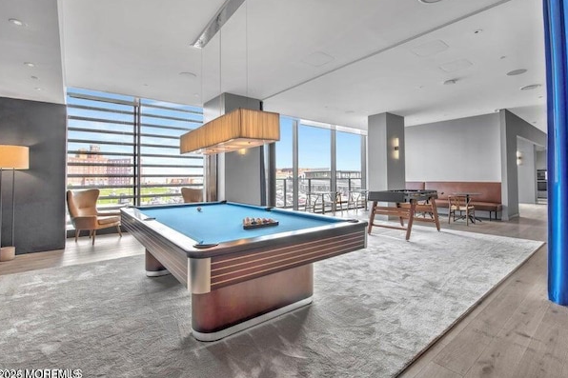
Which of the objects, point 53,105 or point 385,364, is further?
point 53,105

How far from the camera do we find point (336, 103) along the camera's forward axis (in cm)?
693

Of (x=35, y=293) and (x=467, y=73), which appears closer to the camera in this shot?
(x=35, y=293)

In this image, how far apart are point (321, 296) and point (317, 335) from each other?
71cm

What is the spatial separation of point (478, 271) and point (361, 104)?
472 cm

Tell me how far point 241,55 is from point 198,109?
356cm

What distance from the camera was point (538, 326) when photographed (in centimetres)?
222

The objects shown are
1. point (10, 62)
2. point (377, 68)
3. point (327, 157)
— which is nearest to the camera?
point (10, 62)

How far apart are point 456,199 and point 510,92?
8.83 ft

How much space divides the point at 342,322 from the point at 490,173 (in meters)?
8.10

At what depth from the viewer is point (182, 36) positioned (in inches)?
143

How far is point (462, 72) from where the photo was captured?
489 cm

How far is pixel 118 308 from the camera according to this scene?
104 inches

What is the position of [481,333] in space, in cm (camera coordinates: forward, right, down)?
(213, 149, 109)

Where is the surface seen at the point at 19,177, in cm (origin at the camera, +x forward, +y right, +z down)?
(478, -426, -18)

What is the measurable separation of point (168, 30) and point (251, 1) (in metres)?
1.19

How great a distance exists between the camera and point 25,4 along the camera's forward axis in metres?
2.27

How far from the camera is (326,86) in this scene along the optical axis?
5.66m

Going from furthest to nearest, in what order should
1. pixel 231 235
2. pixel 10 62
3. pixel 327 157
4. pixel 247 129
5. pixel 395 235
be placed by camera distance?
pixel 327 157
pixel 395 235
pixel 10 62
pixel 247 129
pixel 231 235

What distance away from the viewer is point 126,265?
3913 millimetres

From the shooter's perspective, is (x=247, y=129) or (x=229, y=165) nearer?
(x=247, y=129)

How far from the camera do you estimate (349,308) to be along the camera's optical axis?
8.37 feet

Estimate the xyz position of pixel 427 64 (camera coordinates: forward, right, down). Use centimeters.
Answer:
(454, 229, -199)
